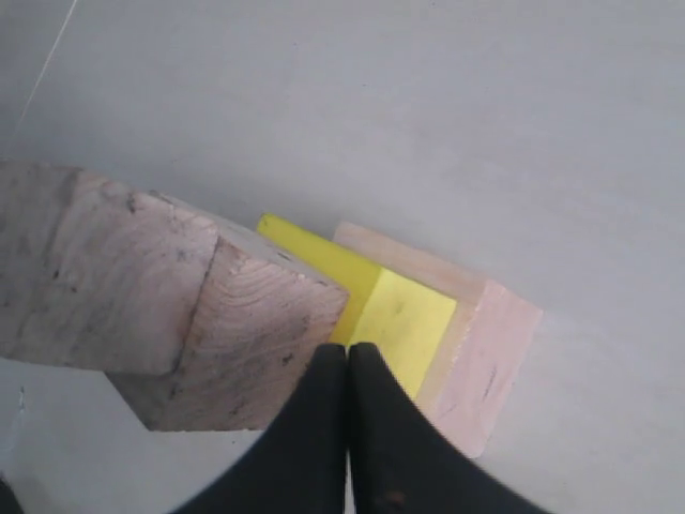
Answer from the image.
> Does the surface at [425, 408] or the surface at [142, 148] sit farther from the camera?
The surface at [142, 148]
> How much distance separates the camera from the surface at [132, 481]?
About 40.6 cm
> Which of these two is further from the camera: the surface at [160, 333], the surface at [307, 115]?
The surface at [307, 115]
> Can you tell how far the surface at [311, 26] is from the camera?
About 42.2 cm
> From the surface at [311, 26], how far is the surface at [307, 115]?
About 7.8 cm
